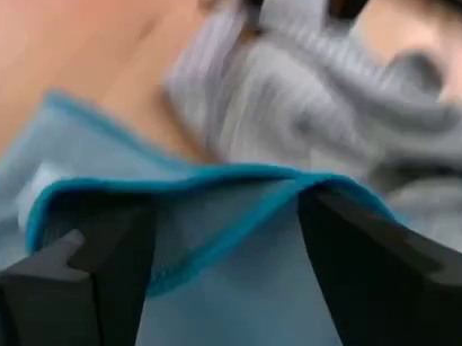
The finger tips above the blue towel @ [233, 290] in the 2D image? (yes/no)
Yes
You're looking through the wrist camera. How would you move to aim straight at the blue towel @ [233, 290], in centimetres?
1.0 centimeters right, 5.5 centimeters down
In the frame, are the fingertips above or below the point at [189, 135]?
Below
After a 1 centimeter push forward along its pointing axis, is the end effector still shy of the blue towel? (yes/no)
Yes
